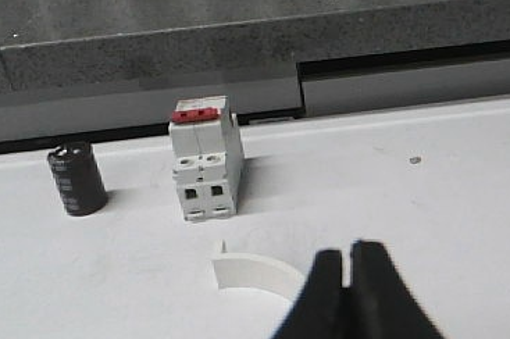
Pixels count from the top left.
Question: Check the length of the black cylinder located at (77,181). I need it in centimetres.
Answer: Roughly 5.4 cm at its longest.

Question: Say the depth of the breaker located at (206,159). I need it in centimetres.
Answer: The depth is 46.1 cm.

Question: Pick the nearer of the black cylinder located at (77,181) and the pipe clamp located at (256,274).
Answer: The pipe clamp, by the look of it.

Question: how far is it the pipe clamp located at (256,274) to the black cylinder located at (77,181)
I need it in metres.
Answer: Best guess: 0.166 m.

